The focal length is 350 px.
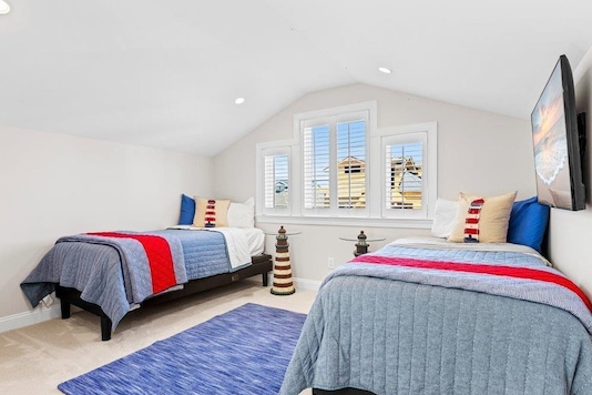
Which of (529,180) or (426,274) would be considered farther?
(529,180)

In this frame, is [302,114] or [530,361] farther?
[302,114]

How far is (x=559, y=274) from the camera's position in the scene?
171 centimetres

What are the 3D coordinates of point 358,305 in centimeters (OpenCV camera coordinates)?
(27, 47, 152)

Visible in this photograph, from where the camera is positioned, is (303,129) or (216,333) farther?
(303,129)

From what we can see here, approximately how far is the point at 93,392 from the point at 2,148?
88.1 inches

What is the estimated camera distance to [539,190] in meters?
2.29

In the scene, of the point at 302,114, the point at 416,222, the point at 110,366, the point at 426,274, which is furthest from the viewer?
the point at 302,114

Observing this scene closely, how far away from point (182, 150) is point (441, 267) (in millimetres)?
3740

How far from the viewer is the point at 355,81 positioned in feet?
13.2

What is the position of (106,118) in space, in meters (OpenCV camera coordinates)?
(-1.80, -0.75, 3.38)

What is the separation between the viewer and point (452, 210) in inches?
129

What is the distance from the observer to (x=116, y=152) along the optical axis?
3.86 metres

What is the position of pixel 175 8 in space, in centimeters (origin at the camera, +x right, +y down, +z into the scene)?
(-81, -127, 242)

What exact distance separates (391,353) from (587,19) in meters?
1.52

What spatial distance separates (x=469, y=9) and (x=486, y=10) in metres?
0.07

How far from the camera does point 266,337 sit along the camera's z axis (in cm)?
274

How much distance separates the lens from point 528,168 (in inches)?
123

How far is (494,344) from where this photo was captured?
1256mm

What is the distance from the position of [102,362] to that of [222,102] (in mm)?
2673

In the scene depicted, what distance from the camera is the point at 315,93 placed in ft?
14.2

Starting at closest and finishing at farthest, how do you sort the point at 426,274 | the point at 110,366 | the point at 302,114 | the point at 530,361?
the point at 530,361 → the point at 426,274 → the point at 110,366 → the point at 302,114

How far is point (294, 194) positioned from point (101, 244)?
2250mm
